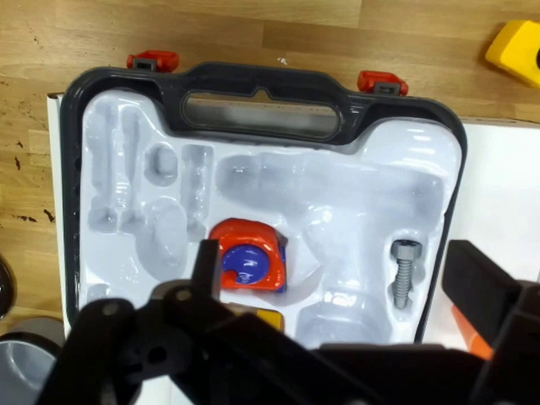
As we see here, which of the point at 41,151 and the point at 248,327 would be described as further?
the point at 41,151

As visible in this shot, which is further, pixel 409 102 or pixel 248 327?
pixel 409 102

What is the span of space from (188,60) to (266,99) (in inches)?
6.84

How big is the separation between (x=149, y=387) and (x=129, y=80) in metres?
0.291

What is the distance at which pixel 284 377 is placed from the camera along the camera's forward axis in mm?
79

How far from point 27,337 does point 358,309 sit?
401mm

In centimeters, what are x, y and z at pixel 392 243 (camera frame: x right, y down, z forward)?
(8.8, 2.9, 29.9)

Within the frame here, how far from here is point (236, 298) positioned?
319mm

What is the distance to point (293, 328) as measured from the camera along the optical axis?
1.063 feet

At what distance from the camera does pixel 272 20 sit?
1.342 feet

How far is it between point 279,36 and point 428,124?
0.661 feet

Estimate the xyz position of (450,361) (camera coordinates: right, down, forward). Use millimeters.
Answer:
(40, 35, 93)

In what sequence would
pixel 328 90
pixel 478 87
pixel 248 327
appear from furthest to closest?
pixel 478 87, pixel 328 90, pixel 248 327

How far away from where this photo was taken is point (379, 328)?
1.061 feet

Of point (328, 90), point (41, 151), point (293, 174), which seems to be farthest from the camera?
point (41, 151)

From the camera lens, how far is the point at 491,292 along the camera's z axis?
130 millimetres

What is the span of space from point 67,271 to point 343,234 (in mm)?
224

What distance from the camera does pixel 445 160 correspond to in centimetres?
27.4

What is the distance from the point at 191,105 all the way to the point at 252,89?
4.8 centimetres

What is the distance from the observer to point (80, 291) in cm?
33.2

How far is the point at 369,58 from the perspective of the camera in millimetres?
414

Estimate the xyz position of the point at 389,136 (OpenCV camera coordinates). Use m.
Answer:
(0.078, -0.043, 0.273)

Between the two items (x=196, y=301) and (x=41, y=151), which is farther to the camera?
(x=41, y=151)
